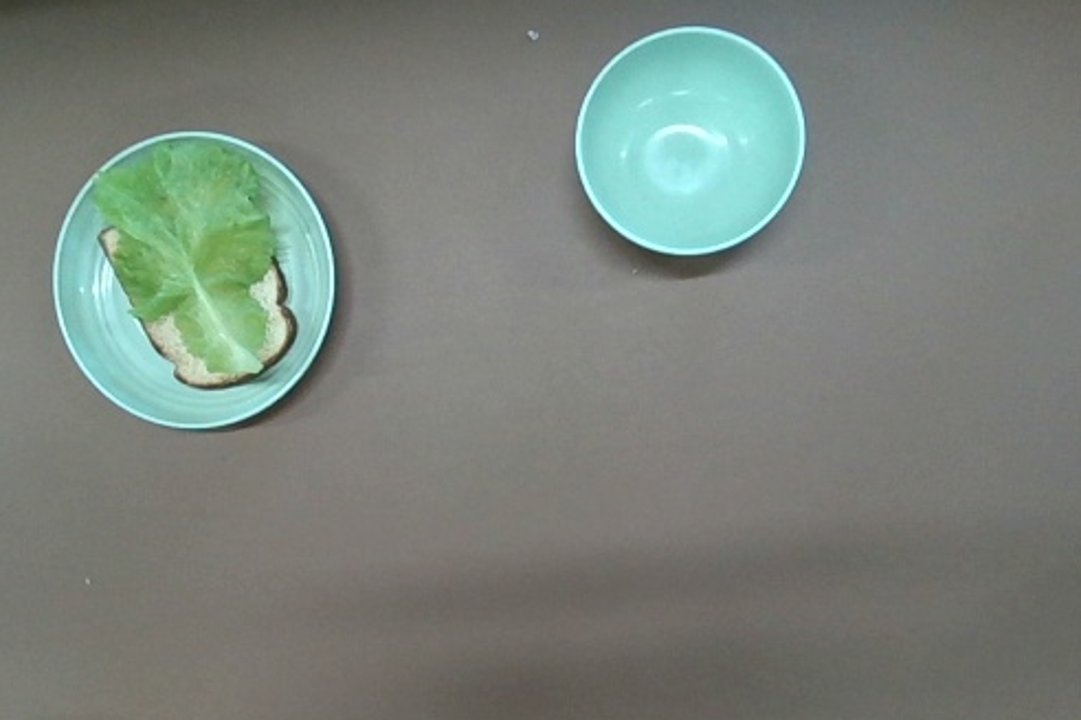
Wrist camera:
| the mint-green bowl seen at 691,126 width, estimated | 13.4 centimeters |
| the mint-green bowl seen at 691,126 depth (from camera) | 53.8 centimeters |
